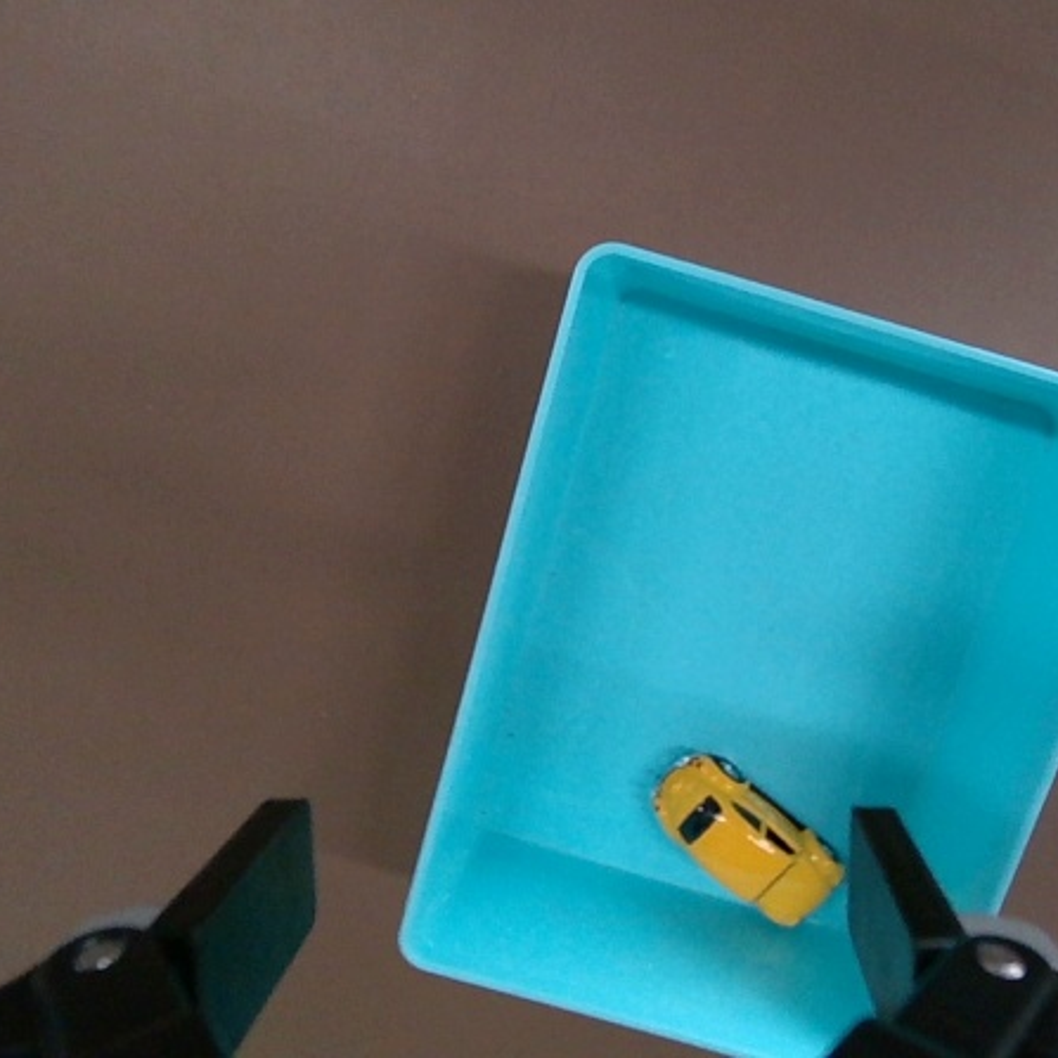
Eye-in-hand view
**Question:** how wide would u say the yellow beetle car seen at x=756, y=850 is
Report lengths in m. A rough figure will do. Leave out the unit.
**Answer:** 0.05

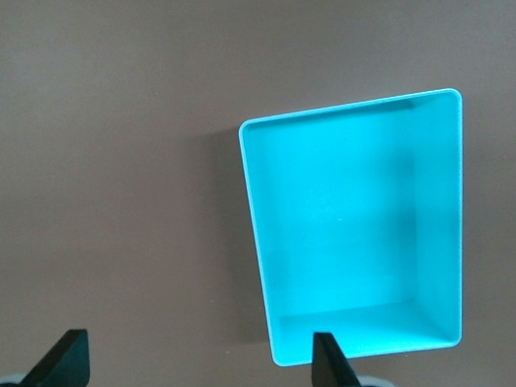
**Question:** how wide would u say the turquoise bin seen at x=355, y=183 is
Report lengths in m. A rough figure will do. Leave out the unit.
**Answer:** 0.26

